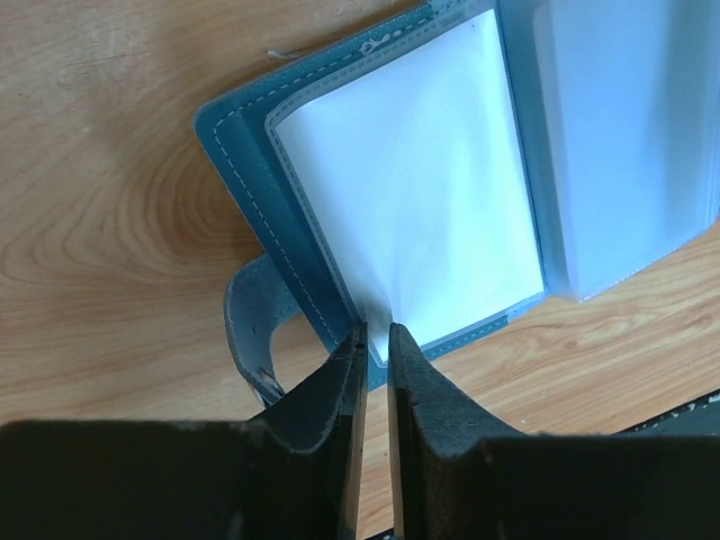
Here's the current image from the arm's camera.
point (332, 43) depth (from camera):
106 millimeters
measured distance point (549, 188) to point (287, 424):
96 millimeters
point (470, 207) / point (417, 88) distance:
36 millimeters
